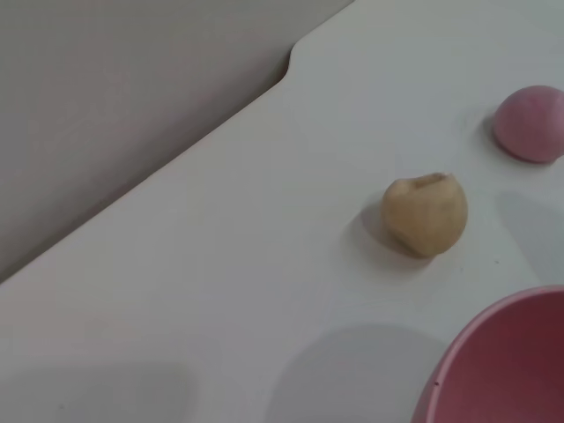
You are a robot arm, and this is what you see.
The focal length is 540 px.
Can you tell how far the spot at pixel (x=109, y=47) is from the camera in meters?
It's 0.33m away.
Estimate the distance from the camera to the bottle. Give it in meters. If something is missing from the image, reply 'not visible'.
not visible
